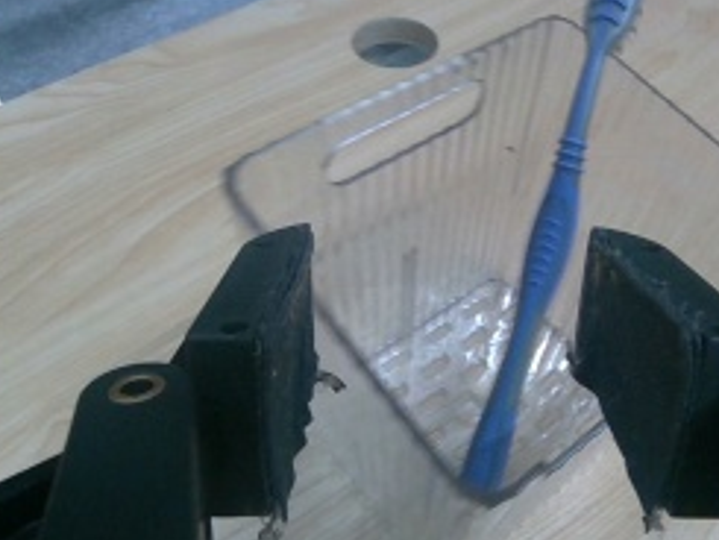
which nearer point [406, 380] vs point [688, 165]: point [688, 165]
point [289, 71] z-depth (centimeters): 34.9
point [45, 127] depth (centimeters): 32.5
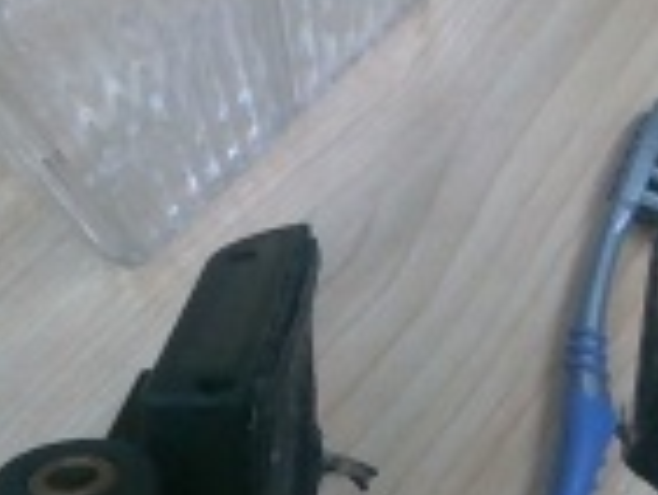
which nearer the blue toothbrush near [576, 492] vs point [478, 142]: blue toothbrush near [576, 492]
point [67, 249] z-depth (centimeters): 22.1
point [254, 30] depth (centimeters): 18.9
